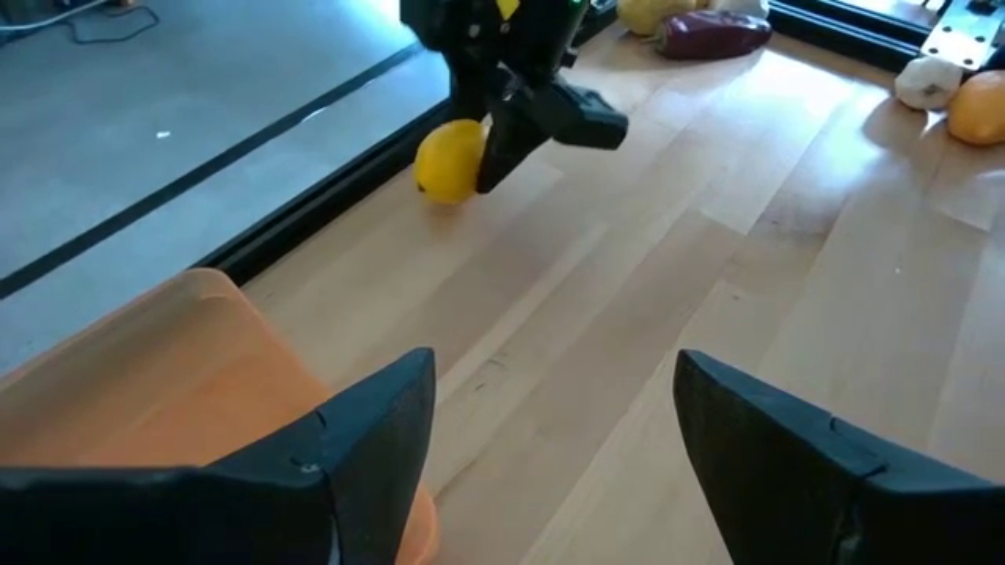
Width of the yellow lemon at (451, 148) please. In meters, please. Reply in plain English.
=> The yellow lemon at (451, 148) is approximately 0.042m in width.
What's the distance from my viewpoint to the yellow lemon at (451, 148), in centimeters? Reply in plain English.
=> The depth of the yellow lemon at (451, 148) is 33.8cm.
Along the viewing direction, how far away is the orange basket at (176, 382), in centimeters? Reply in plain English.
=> The range from the camera to the orange basket at (176, 382) is 28.3cm.
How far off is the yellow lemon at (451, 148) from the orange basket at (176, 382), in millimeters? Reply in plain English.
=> distance from the orange basket at (176, 382) to the yellow lemon at (451, 148) is roughly 215mm
